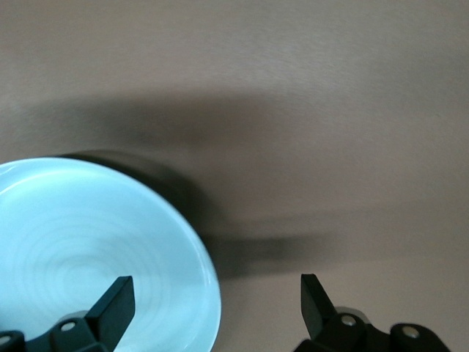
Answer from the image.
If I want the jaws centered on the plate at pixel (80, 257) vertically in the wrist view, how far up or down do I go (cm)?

up: 0.4 centimeters

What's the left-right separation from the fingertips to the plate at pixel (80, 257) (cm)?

left: 9.3 centimeters

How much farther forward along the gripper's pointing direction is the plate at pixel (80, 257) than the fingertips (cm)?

2.6 centimeters

